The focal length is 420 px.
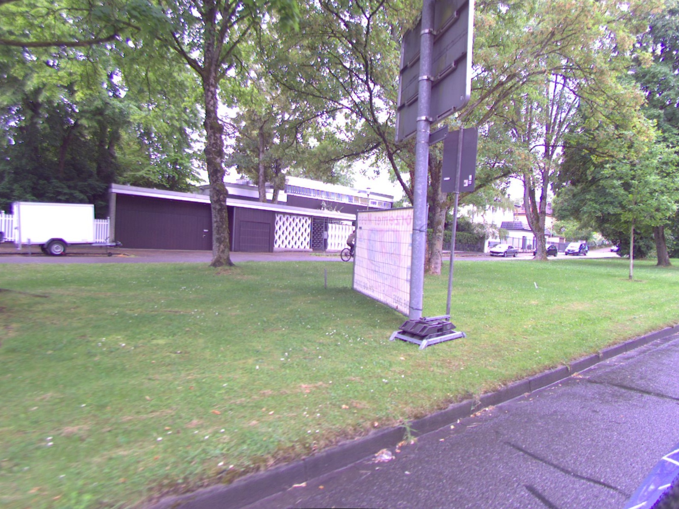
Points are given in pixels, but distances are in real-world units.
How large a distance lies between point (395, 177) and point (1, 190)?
108ft

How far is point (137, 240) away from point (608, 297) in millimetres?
24058

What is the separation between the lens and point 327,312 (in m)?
7.17

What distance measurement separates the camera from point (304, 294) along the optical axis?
344 inches

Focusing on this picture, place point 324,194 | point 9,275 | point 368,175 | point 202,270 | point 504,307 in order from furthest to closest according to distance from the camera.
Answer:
1. point 324,194
2. point 368,175
3. point 202,270
4. point 9,275
5. point 504,307

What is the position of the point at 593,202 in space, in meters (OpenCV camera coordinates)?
(15.40, -3.03, 25.56)

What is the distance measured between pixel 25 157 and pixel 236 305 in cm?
2027

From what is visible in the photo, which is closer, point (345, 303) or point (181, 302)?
point (181, 302)

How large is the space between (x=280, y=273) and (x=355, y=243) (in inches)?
126

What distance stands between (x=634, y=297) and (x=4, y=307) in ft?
45.1

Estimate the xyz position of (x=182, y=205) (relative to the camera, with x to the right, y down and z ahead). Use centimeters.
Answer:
(-1015, -303, 2719)

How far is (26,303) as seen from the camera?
6.01 metres

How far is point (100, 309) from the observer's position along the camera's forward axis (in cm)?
630

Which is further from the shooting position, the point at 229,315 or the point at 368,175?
the point at 368,175

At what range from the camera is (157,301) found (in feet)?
23.7

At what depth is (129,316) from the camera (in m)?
6.04

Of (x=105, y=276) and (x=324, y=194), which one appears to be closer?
(x=105, y=276)

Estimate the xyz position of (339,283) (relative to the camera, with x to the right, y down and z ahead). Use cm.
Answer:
(-1, 70, 1074)

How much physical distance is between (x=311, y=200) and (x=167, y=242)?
16.1 metres

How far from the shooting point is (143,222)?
25575mm

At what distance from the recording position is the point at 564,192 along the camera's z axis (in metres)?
42.4

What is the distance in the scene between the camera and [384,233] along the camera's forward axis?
8.06m

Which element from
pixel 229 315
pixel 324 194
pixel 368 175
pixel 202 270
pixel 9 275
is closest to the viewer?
pixel 229 315
